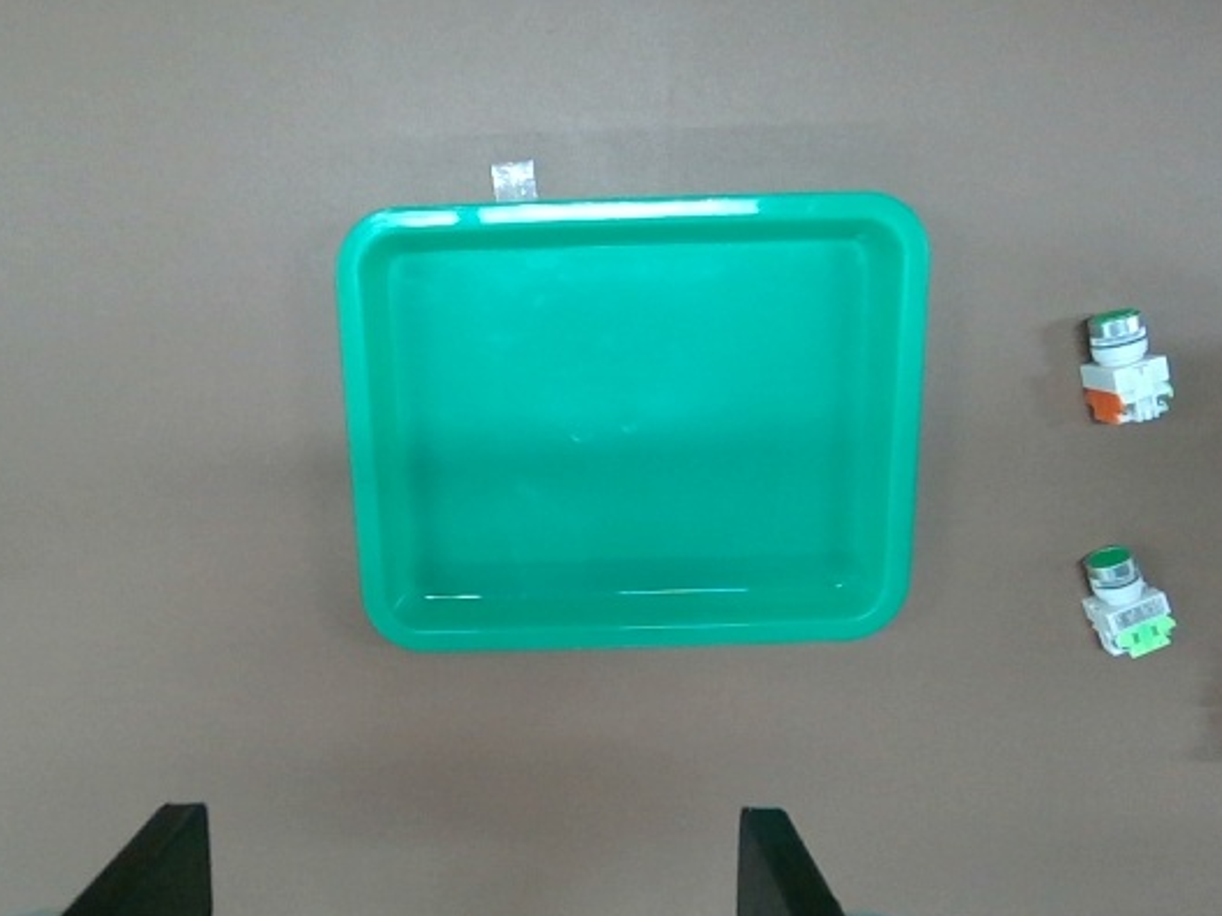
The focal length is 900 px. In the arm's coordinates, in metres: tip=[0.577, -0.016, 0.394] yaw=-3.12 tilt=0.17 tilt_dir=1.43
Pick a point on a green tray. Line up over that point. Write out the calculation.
Green tray: at (631, 413)
Going straight down, the gripper lands at: (533, 426)
Offset right in the picture ≈ 0.059 m
Offset up in the picture ≈ 0.007 m
Picture right, in the arm's axes = (cos(yaw), sin(yaw)) = (cos(-3.12), sin(-3.12)) = (-1.000, -0.022)
Picture up, in the arm's axes = (-sin(yaw), cos(yaw)) = (0.022, -1.000)
Move = offset right × picture right + offset up × picture up = 0.059 × (-1.000, -0.022) + 0.007 × (0.022, -1.000) = (-0.059, -0.008) m
Goal = tip + move = (0.577, -0.016) + (-0.059, -0.008) = (0.518, -0.024) m
Distance to move = √((-0.059)² + (-0.008)²) = 0.060 m
Lined up before moving (within 0.02 m)? 0.060 ≥ 0.02, so no
